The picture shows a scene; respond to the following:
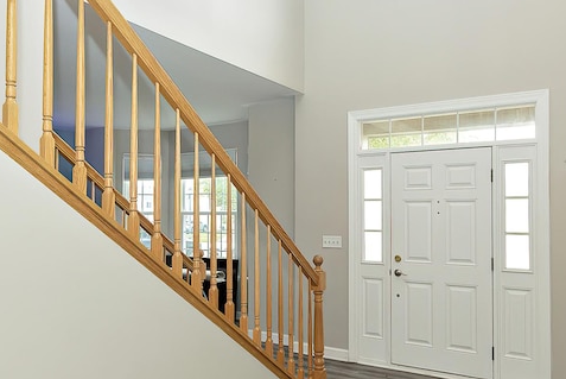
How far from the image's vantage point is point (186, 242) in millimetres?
7033

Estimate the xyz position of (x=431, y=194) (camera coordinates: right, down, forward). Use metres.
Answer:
(1.29, 0.04, 4.27)

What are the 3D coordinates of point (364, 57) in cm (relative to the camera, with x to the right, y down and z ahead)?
(76, -122, 458)

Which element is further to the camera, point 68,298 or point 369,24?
point 369,24

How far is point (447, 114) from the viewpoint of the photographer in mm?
4245

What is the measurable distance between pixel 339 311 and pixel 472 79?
2.38 metres

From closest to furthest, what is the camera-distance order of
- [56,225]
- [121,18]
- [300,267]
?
[56,225] → [121,18] → [300,267]

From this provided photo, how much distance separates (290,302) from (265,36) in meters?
2.39

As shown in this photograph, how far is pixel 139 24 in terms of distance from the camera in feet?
9.83

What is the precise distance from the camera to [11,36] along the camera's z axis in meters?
1.42

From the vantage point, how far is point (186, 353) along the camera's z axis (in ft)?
6.40

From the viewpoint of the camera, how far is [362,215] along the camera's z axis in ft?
15.1

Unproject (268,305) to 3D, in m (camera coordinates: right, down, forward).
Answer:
(-0.07, 0.60, 2.53)

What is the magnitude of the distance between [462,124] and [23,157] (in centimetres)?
363

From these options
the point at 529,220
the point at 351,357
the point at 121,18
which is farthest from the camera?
the point at 351,357

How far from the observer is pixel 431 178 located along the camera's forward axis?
4.27 metres

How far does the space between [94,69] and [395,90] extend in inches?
103

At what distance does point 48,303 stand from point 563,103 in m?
3.76

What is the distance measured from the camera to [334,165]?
471cm

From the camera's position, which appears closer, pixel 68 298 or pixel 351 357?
pixel 68 298

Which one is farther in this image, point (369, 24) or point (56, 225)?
point (369, 24)

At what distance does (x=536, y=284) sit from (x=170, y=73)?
3379mm

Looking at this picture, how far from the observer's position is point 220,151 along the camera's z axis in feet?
7.23
